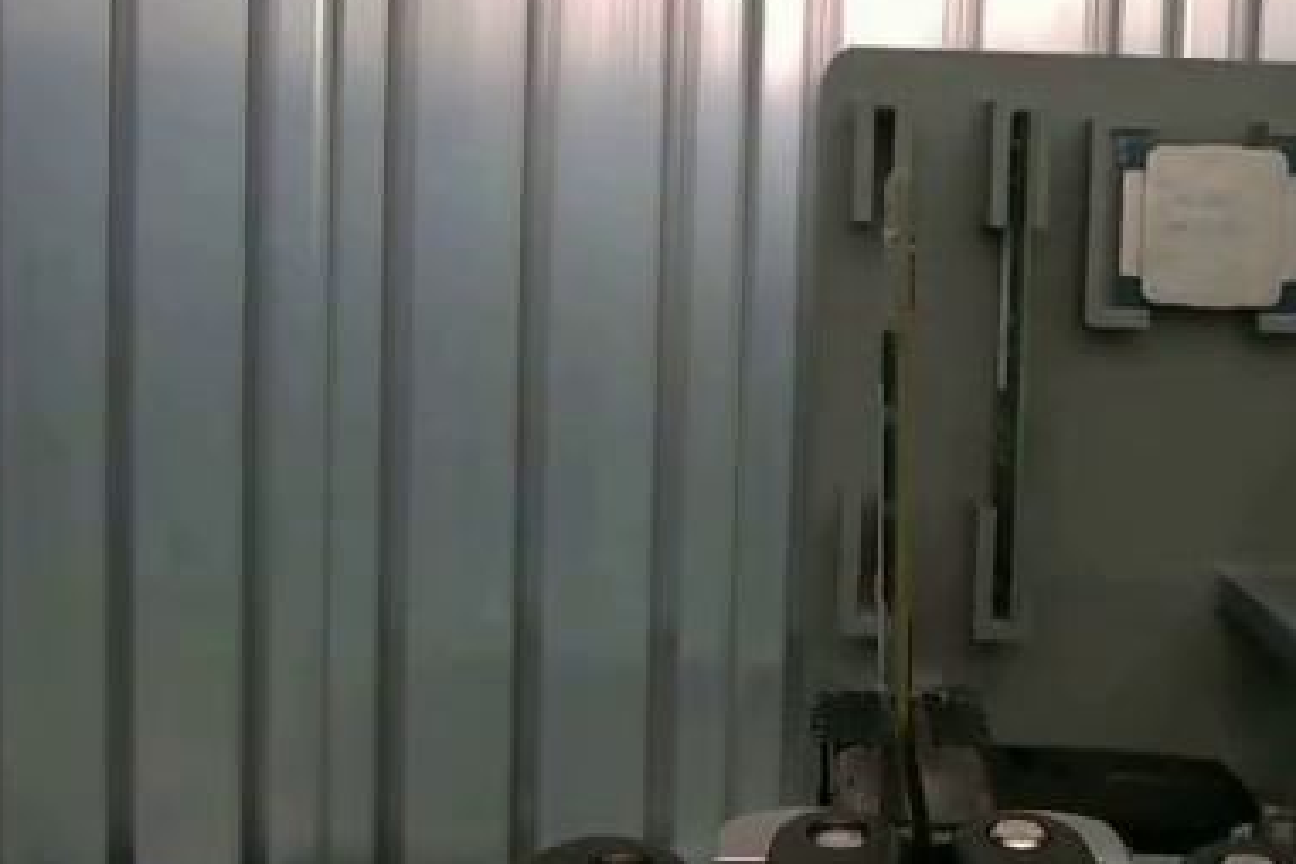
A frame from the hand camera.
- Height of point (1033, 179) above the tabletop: 1.3 in.
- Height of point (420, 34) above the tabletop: 0.0 in.
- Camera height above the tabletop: 15.1 in.
